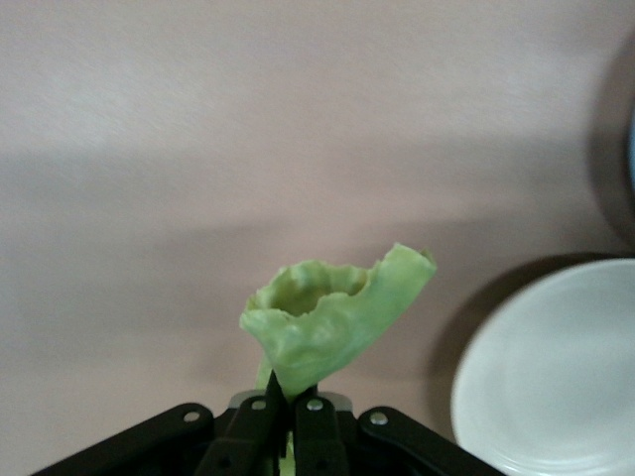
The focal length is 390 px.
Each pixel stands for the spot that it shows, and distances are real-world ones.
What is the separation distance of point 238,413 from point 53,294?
0.22 m

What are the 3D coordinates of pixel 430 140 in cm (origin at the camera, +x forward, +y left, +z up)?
(23.6, -6.7, 6.3)

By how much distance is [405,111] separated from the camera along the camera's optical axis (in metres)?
0.23

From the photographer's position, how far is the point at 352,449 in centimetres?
10.7

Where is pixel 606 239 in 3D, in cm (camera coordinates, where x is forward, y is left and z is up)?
(25.4, -19.1, 0.2)

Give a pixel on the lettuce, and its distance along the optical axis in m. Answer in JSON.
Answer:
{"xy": [333, 321], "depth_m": 0.124}

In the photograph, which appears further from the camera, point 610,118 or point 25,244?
point 25,244

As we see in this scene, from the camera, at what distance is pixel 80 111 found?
23.0 cm

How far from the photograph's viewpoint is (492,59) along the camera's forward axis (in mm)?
223

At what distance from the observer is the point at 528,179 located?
9.56 inches

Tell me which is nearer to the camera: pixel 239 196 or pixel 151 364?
pixel 239 196

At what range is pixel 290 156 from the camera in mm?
239

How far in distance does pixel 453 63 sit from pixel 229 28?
0.13 metres

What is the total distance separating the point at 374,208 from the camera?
0.25 metres

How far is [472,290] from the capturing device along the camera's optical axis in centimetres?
26.4

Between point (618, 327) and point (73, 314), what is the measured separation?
379mm

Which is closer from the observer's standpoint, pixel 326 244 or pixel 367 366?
pixel 326 244

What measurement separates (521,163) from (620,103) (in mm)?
66
